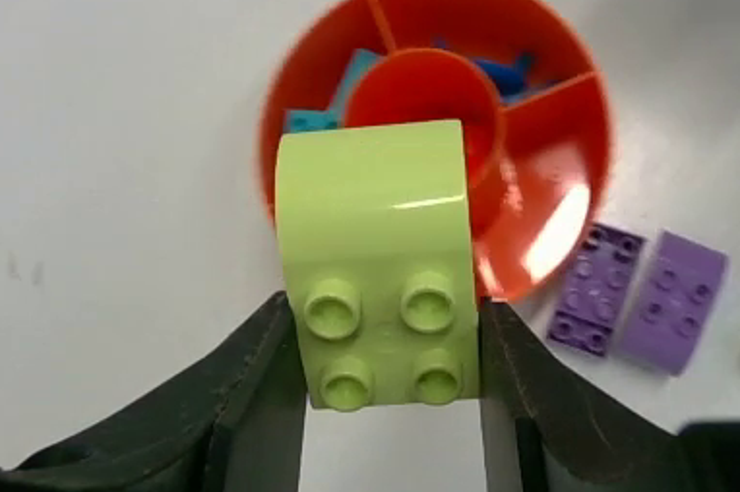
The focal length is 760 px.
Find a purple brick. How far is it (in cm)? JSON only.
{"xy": [669, 310], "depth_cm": 34.3}
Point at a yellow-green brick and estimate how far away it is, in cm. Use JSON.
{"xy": [372, 210], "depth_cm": 12.7}
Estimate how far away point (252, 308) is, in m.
0.410
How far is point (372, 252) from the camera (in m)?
0.130
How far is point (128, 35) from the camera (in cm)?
44.4
